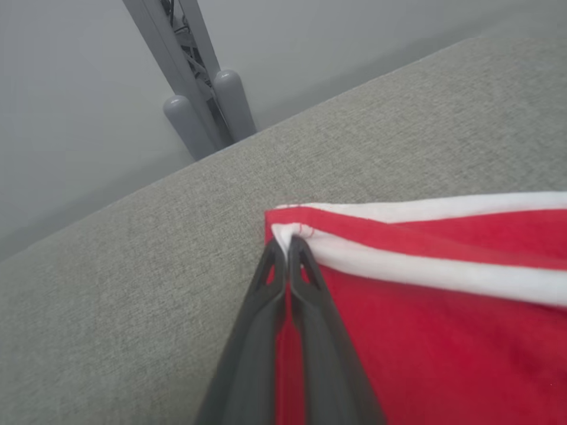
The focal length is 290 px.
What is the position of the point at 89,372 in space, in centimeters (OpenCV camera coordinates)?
(-8.4, 6.9, 12.2)

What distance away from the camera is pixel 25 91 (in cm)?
26.5

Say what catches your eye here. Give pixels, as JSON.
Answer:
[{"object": "grey metal post", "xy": [192, 88]}]

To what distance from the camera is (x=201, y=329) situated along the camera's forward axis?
0.402ft

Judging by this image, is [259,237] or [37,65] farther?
[37,65]

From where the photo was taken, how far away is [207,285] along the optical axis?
132 mm

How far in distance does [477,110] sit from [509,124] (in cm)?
1.9

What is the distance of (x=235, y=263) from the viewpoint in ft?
0.445

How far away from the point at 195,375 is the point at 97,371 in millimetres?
45

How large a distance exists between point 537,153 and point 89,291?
9.24 inches

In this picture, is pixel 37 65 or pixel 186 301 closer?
pixel 186 301

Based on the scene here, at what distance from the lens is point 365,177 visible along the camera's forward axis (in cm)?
15.0

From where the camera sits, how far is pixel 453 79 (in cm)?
18.0

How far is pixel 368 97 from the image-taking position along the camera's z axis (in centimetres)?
18.6

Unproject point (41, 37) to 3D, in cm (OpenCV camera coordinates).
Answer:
(-20.2, -14.6, 24.3)

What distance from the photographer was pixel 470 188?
0.136m

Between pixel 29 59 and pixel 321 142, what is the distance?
0.270m

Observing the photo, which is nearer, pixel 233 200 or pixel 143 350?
pixel 143 350
